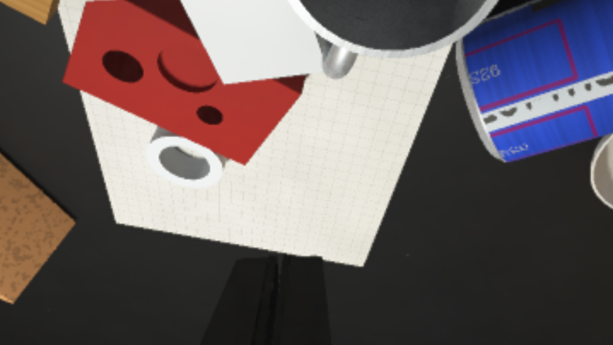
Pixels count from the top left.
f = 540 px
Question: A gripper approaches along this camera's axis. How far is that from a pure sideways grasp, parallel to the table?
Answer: 40°.

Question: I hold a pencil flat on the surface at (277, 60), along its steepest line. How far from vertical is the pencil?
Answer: 90°.

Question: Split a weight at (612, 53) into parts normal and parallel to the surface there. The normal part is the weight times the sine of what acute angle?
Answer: 50°.

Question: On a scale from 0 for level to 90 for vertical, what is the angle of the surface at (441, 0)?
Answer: 90°.

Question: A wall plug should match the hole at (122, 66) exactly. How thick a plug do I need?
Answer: 2 cm.

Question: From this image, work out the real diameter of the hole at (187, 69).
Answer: 3 cm.

